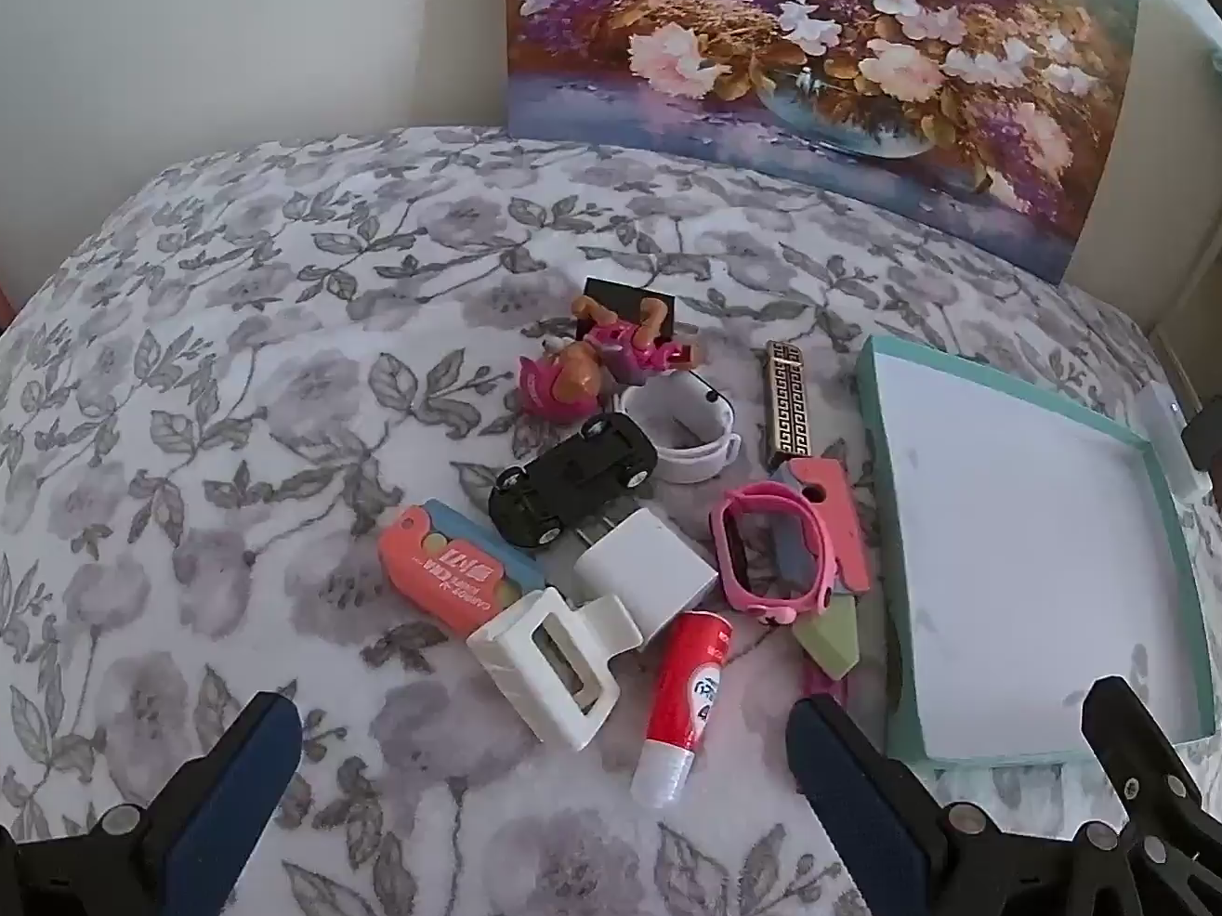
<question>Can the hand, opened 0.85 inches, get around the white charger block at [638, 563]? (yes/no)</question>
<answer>No</answer>
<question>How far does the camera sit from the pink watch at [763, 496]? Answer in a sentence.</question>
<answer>I'd say 9.1 inches.</answer>
